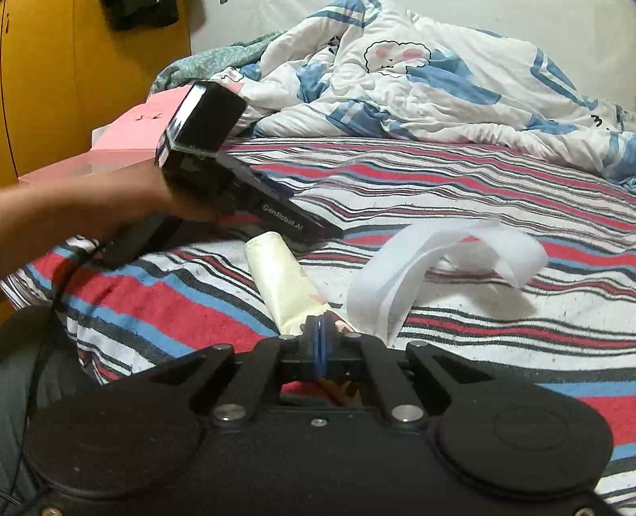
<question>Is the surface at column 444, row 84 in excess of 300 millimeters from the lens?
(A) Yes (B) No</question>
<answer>A</answer>
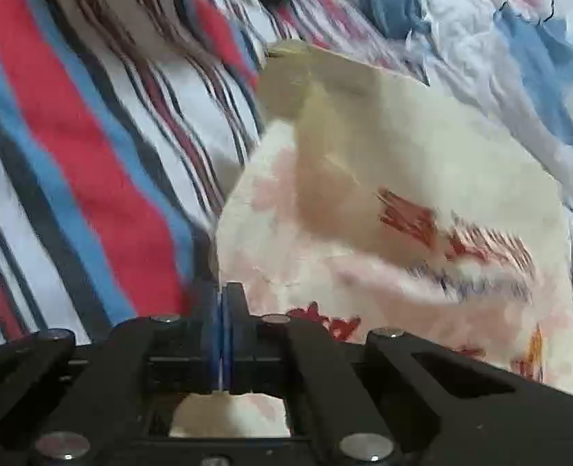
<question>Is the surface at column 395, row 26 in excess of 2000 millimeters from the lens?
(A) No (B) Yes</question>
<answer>A</answer>
